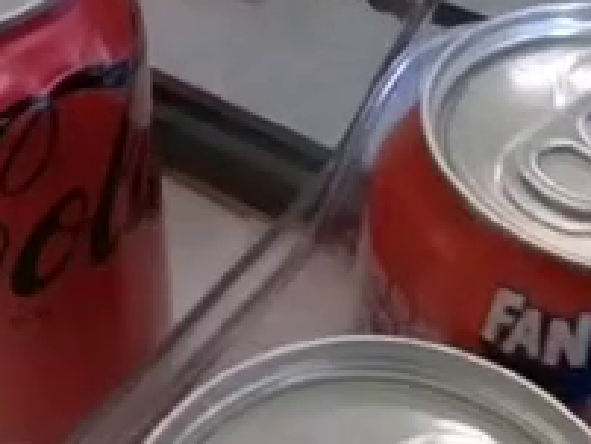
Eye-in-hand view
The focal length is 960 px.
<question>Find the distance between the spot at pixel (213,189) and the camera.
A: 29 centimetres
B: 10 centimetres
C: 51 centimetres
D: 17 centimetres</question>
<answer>A</answer>
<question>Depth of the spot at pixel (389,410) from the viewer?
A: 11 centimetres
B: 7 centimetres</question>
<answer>A</answer>
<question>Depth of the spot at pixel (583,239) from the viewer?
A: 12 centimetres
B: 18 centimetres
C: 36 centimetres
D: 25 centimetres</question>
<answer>A</answer>
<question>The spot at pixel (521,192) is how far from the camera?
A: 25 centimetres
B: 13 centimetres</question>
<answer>B</answer>
